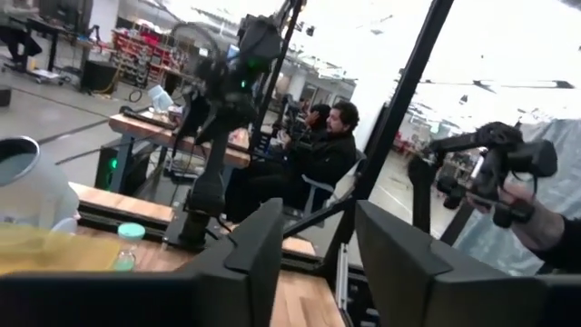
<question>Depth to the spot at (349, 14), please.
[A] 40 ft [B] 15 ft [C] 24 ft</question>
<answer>B</answer>
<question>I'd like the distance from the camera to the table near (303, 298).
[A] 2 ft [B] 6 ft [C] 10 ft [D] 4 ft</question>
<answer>A</answer>
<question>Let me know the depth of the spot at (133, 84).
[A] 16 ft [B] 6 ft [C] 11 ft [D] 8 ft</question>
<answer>A</answer>
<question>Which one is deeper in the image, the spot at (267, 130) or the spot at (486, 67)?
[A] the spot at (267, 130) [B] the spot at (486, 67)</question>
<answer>B</answer>
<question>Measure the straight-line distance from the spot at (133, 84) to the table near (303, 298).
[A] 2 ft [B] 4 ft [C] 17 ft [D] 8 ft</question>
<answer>C</answer>
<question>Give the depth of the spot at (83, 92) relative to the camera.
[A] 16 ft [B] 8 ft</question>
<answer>A</answer>
